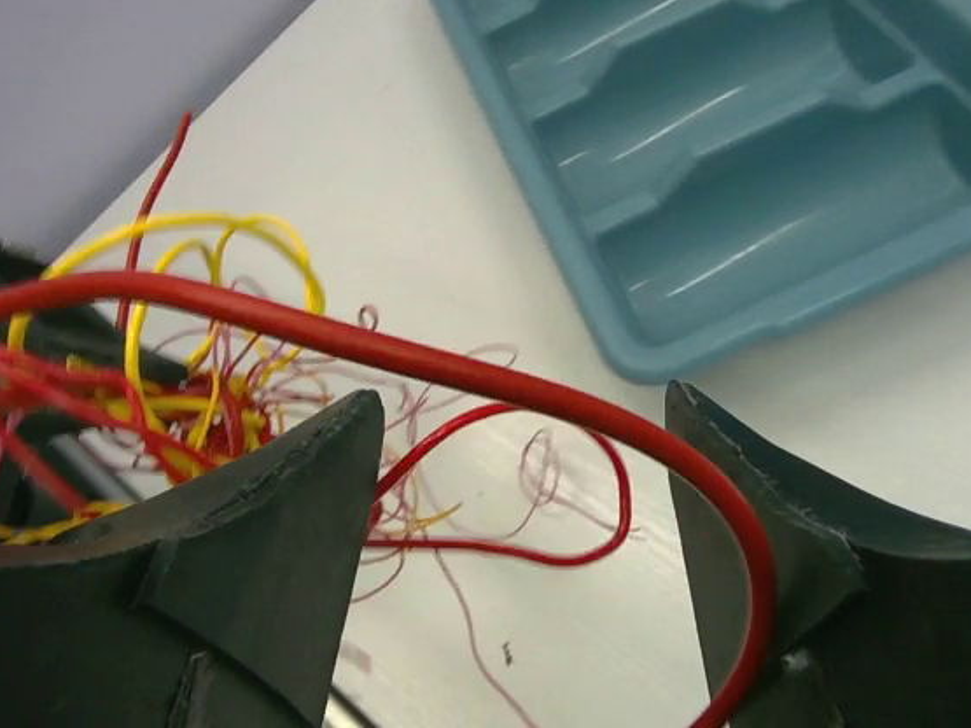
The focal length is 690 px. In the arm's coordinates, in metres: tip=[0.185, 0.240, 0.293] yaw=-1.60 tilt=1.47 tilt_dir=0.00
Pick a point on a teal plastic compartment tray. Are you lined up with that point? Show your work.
Teal plastic compartment tray: pixel (653, 107)
Spot straight below the gripper: (668, 624)
Offset right in the picture ≈ 0.031 m (measured parallel to the ground, though from here the point appears left of the landing spot)
Offset up in the picture ≈ 0.350 m
Picture right, in the arm's axes = (cos(yaw), sin(yaw)) = (cos(-1.60), sin(-1.60)) = (-0.029, -1.000)
Picture up, in the arm's axes = (-sin(yaw), cos(yaw)) = (1.000, -0.029)
Move = offset right × picture right + offset up × picture up = 0.031 × (-0.029, -1.000) + 0.350 × (1.000, -0.029) = (0.349, -0.041) m
New position = tip + move = (0.185, 0.240) + (0.349, -0.041) = (0.534, 0.199) m
Length of the move = √(0.349² + (-0.041)²) = 0.351 m
Lined up (within 0.02 m)? 0.351 ≥ 0.02, so no
